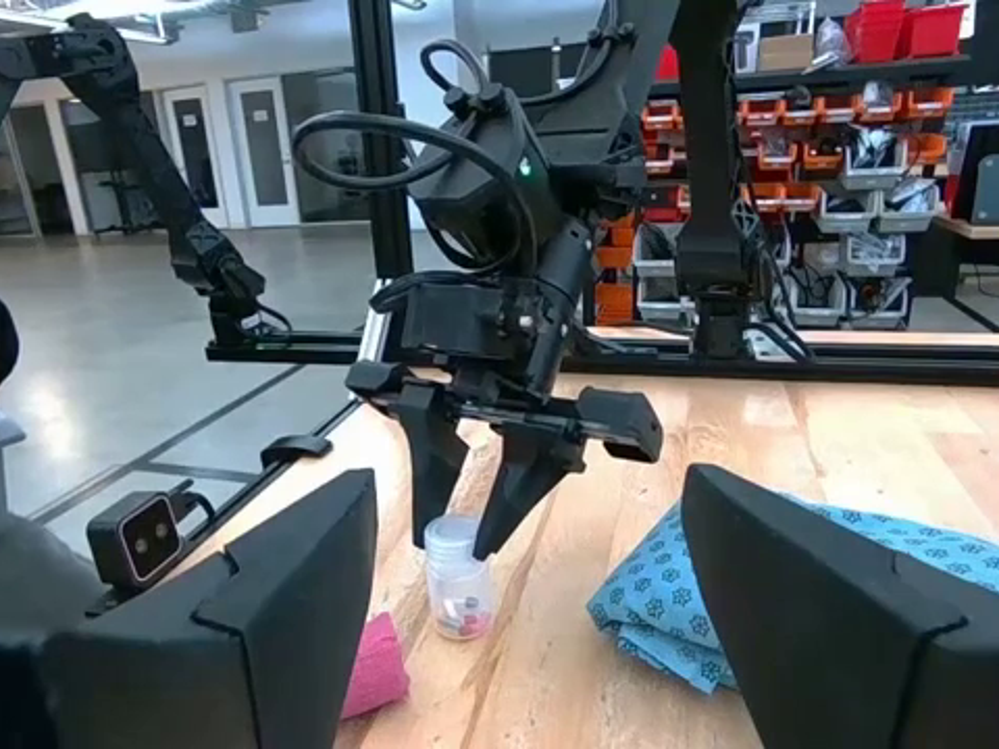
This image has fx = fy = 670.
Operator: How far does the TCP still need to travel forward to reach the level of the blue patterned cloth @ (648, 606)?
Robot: 16.7 cm
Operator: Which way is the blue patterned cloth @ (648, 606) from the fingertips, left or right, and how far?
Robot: 7.8 cm to the right
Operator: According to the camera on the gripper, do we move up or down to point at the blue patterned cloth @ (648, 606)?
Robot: down
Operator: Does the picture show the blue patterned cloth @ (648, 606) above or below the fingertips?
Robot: below
